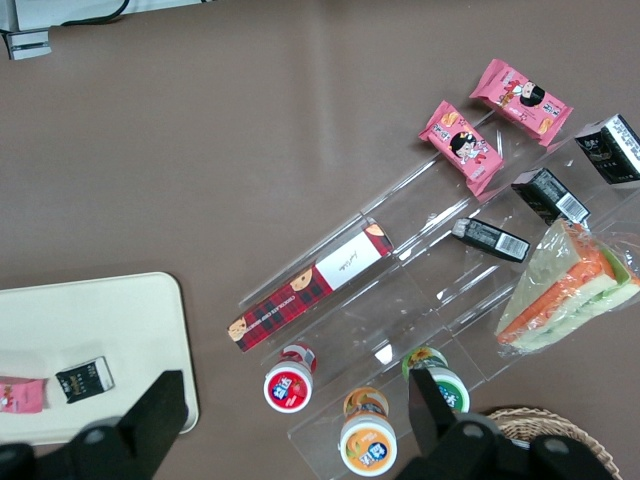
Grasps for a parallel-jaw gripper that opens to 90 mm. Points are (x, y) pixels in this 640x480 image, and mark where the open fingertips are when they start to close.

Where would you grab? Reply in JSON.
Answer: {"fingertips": [[296, 266], [324, 304]]}

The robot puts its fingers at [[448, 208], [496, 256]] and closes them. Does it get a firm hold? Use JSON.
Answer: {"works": false, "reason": "finger_hits_object"}

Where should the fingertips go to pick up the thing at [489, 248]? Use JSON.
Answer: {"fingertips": [[475, 258], [493, 219]]}

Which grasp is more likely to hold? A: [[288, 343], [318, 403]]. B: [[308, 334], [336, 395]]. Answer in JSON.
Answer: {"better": "A", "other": "slips"}

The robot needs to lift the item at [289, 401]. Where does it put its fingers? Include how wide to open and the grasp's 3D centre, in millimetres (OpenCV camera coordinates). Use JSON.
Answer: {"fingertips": [[262, 366], [320, 390]], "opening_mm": 76, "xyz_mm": [-39, 165, 461]}

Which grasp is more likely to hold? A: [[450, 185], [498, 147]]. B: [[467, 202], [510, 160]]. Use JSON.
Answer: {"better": "A", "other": "off_balance"}

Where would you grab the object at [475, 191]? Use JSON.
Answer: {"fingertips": [[435, 170], [481, 129]]}

